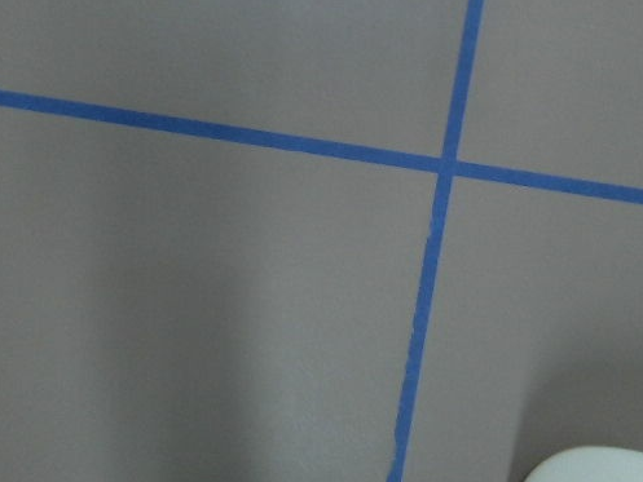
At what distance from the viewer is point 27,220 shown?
378 millimetres

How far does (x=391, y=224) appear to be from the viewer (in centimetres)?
38.6

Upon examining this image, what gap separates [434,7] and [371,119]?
8.1cm

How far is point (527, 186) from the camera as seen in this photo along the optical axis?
38.6 centimetres

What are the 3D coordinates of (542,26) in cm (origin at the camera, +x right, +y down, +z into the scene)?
(14.2, -13.8, 37.7)

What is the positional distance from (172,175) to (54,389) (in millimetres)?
157

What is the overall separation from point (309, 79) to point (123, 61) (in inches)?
4.61

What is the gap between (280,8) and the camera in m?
0.37

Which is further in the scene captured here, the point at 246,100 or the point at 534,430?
the point at 534,430

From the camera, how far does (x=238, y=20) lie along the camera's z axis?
37.0 cm

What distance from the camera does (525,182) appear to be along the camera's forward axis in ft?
1.27

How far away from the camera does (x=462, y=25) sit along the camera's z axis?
37.5 cm

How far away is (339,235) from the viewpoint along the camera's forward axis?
0.39 metres

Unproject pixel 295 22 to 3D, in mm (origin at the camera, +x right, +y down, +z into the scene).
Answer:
(-16, -138, 372)

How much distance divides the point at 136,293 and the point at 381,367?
0.540 feet

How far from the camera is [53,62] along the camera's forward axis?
1.212 feet

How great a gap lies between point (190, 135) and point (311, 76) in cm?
8.5

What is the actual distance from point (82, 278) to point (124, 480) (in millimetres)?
134

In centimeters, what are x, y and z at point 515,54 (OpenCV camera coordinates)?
(12.4, -12.0, 37.8)
